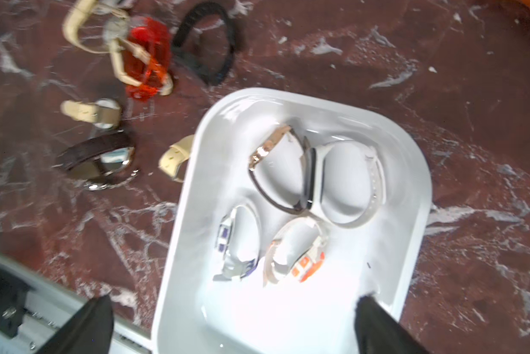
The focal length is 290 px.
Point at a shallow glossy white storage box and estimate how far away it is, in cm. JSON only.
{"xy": [250, 346], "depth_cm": 27.6}
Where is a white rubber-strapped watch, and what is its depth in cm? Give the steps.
Position in the image: (370, 154)
Endpoints: (313, 181), (385, 187)
Span in the image = √((385 - 313)² + (187 - 181)²) = 72 px
Actual span ≈ 5.8 cm
Distance = focal length · actual span / span in the image = 290 · 5.8 / 72 = 23.4 cm
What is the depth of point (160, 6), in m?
0.32
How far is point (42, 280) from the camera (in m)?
0.38
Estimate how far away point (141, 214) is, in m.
0.33
